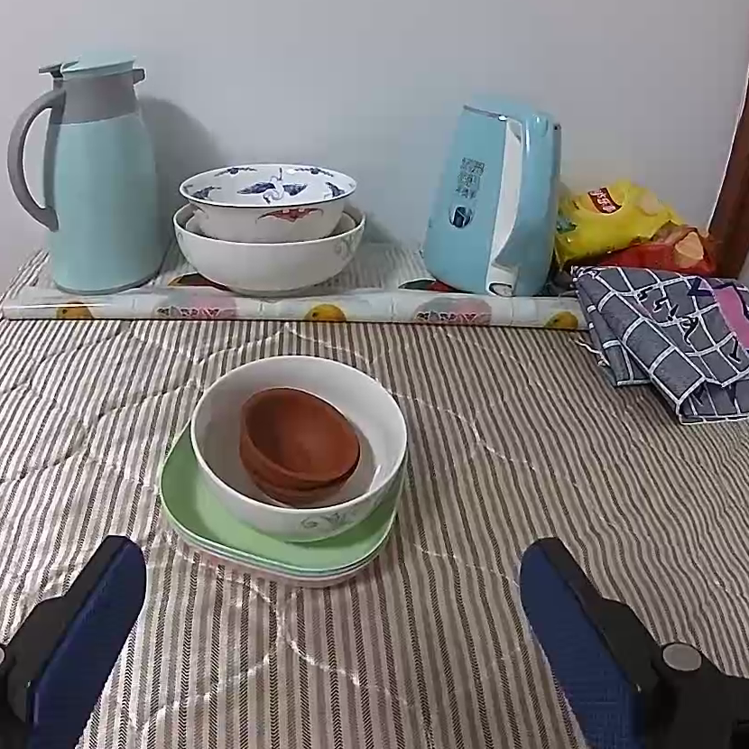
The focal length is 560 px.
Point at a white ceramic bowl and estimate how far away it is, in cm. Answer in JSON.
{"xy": [279, 215], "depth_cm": 47.5}
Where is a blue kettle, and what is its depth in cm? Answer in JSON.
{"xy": [494, 207], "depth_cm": 51.4}
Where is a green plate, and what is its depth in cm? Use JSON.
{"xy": [189, 503], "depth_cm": 32.3}
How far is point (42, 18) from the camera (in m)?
0.461
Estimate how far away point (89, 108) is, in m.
0.436
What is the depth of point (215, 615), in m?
0.294
